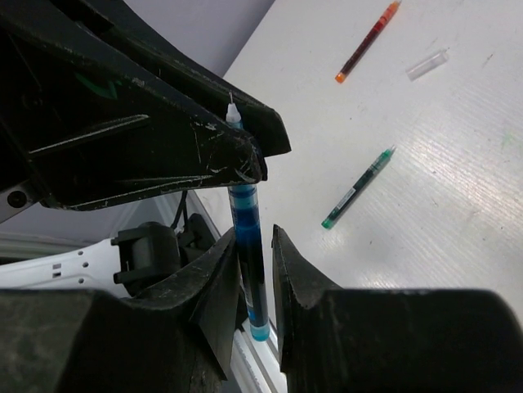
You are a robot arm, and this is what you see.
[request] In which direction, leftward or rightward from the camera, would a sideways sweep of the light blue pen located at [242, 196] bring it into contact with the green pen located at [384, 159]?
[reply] rightward
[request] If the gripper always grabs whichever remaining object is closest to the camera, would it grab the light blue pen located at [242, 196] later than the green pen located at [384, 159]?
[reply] no
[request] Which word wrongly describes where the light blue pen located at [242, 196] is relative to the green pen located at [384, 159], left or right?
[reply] right
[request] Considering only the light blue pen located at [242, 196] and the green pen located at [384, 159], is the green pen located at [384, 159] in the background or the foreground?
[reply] the background
